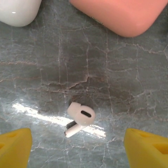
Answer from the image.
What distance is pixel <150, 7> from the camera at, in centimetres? 7.7 centimetres.
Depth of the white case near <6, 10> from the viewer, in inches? 3.1 inches.
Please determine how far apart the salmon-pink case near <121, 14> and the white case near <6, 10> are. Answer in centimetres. 6.8 centimetres.
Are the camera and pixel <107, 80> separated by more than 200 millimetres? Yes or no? No.
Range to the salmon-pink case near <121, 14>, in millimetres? 78 millimetres.
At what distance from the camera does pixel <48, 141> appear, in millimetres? 122 millimetres.
